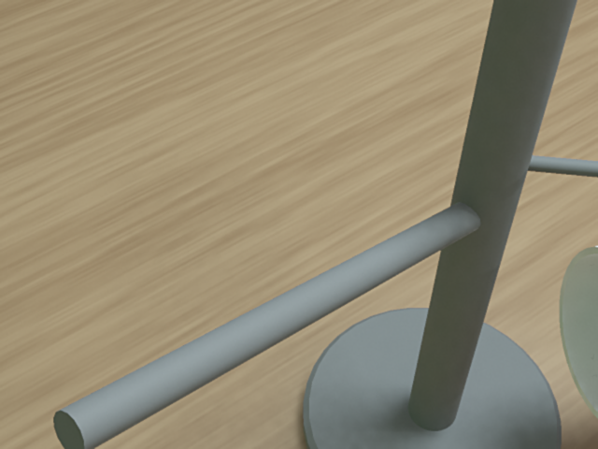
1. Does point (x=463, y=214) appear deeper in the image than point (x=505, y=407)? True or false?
False.
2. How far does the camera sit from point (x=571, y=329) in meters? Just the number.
0.420
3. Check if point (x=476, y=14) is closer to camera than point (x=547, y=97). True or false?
False.
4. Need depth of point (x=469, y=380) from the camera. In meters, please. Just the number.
0.502
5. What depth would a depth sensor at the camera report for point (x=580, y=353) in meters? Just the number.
0.419
